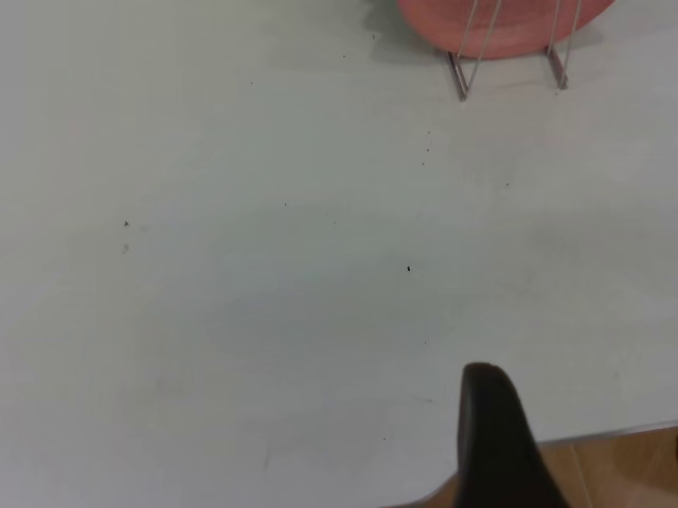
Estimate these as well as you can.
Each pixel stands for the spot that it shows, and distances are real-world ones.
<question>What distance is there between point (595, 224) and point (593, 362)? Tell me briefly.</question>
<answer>Close to 11 cm.</answer>
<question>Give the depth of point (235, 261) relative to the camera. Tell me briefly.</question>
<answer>Depth: 48 cm.</answer>
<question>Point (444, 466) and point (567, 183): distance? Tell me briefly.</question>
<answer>Somewhere around 45 cm.</answer>
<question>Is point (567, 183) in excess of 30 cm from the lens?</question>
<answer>yes</answer>
